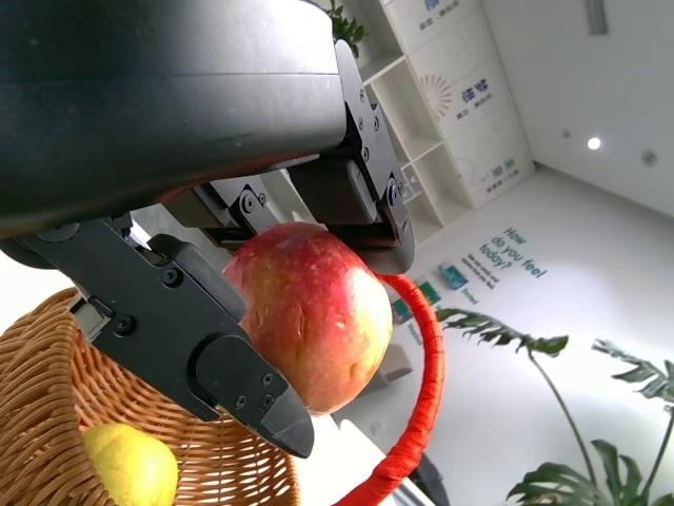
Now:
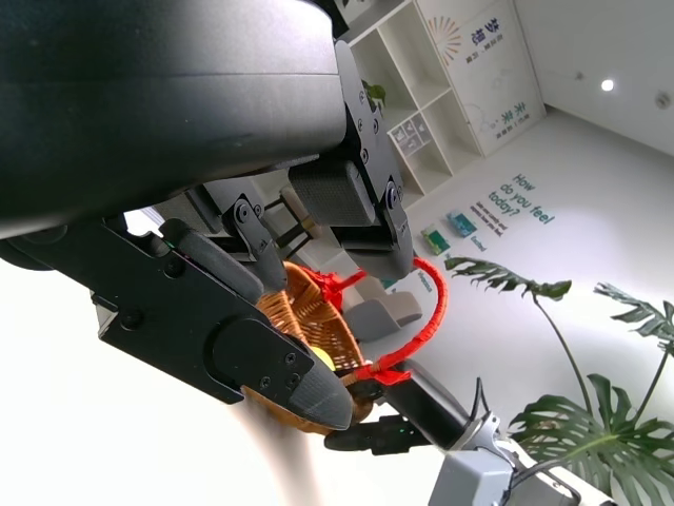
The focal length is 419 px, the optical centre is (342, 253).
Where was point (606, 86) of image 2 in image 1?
[592, 144]
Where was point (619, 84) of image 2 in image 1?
[606, 142]
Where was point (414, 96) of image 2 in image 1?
[406, 149]
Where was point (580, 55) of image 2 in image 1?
[567, 114]
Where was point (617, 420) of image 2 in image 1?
[628, 494]
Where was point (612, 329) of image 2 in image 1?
[613, 389]
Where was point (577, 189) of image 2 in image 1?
[569, 243]
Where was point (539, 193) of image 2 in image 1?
[531, 246]
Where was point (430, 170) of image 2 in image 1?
[421, 221]
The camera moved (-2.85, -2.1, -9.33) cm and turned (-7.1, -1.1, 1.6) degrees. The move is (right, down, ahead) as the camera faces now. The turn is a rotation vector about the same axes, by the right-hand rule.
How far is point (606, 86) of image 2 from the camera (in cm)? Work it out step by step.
In image 1: (592, 144)
Lens distortion: small
Without the rotation = (592, 144) rotated by (7.1, 1.1, -1.6) degrees = (610, 77)
Shift in y = 77 - 86 = -9 px, too small to triangulate
Estimated depth ≈ 307.3 cm
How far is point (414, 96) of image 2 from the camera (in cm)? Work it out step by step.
In image 1: (406, 149)
Lens distortion: small
Without the rotation = (406, 149) rotated by (7.1, 1.1, -1.6) degrees = (413, 89)
Shift in y = 89 - 96 = -7 px, too small to triangulate
Estimated depth ≈ 383.9 cm
